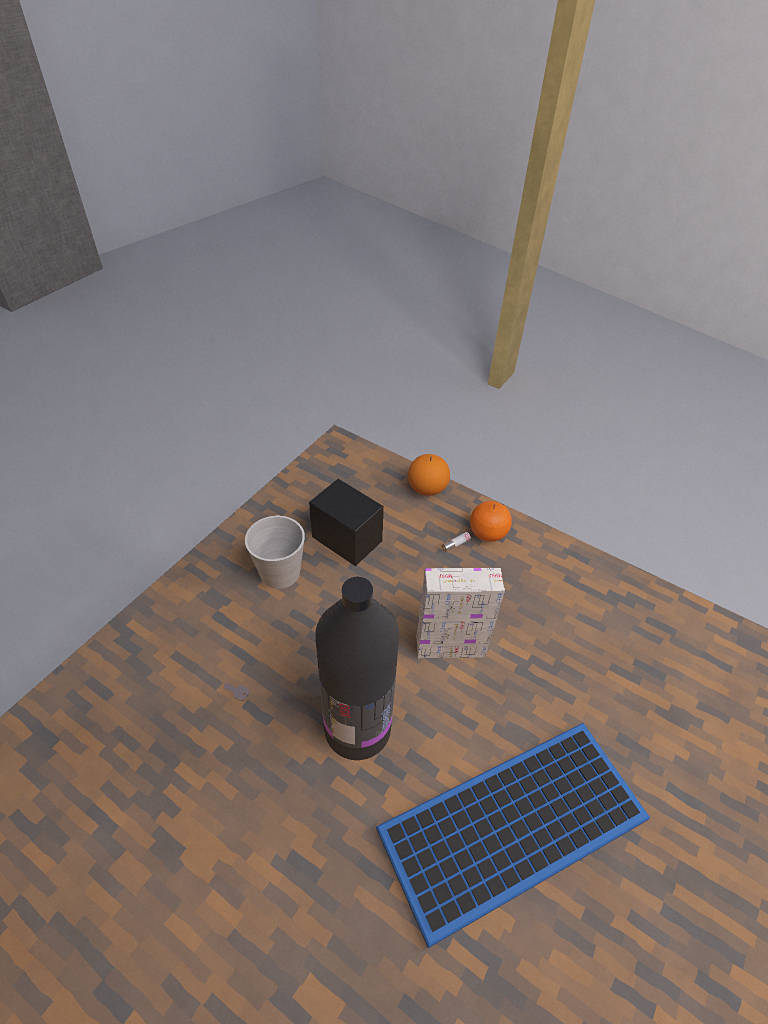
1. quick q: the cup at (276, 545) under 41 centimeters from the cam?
no
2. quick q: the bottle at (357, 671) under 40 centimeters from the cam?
no
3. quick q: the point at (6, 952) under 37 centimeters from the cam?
no
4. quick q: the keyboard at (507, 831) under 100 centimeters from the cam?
yes
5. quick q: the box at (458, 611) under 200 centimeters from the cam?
yes
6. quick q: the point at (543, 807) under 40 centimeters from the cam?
no
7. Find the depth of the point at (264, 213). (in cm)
approx. 336.5 centimeters
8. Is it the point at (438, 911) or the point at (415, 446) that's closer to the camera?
the point at (438, 911)
